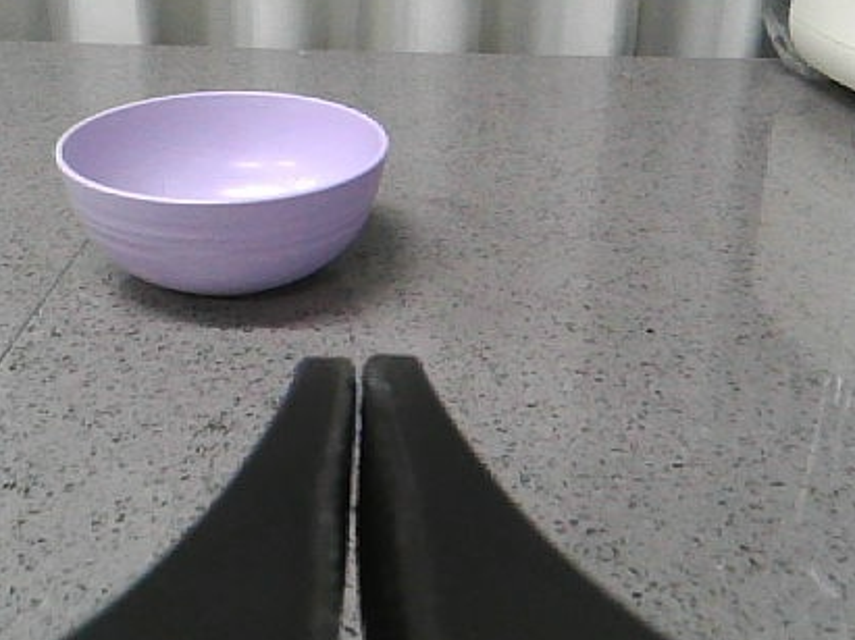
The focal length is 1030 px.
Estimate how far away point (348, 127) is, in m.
0.452
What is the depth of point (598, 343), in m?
0.382
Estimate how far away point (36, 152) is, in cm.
56.7
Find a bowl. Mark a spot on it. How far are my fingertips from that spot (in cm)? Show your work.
Where the fingertips would meet: pixel (362, 432), depth ~ 12.0 cm
Bowl: pixel (188, 219), depth ~ 35.8 cm
Forward = object depth - fingertip depth = 35.8 - 12.0 = 23.8 cm
Right of the fingertips ~ -6.0 cm
Down from the fingertips ~ -1.5 cm
Straight-line distance = sqrt(forward**2 + right**2 + down**2) = sqrt(23.8**2 + (-6.0)**2 + (-1.5)**2) = 24.6 cm
